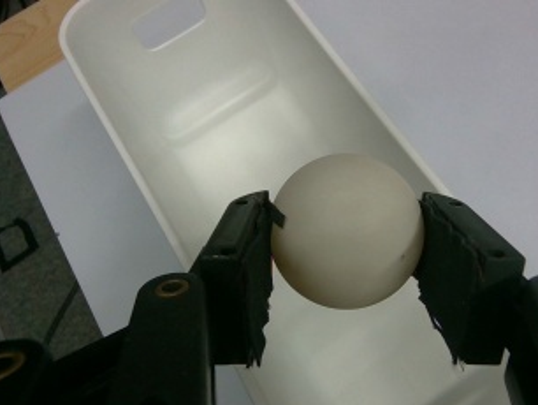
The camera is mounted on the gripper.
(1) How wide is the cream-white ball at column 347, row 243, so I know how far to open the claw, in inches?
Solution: 1.4 inches, roughly.
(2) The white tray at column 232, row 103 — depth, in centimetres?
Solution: Depth: 26.0 centimetres.
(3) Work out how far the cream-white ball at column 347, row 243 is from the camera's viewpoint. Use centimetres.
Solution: Its depth is about 9.1 centimetres.
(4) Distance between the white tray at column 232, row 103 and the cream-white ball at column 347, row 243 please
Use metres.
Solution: roughly 0.197 metres
